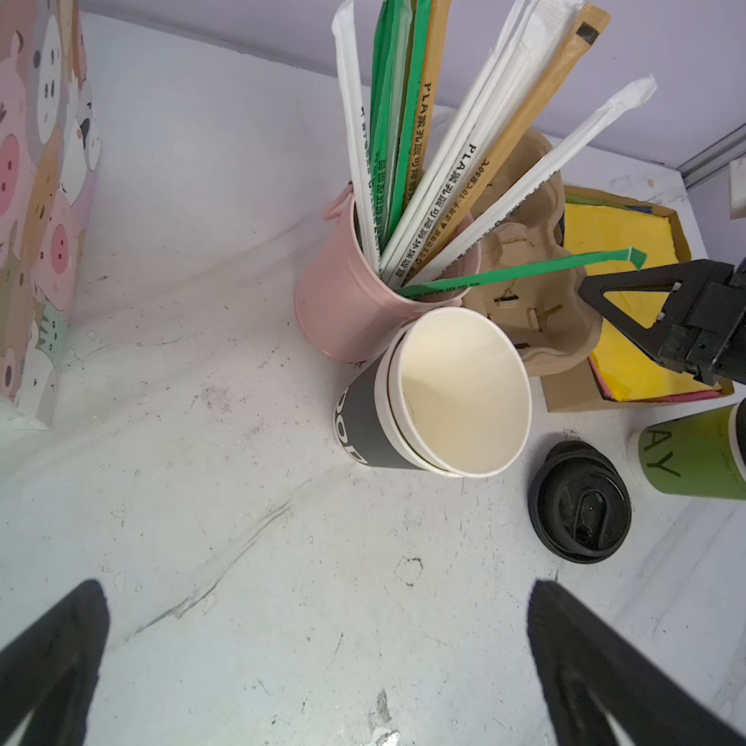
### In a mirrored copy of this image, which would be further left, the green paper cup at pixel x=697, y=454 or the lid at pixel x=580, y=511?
the green paper cup

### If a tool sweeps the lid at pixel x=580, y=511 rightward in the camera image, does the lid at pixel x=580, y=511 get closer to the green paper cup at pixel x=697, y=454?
yes

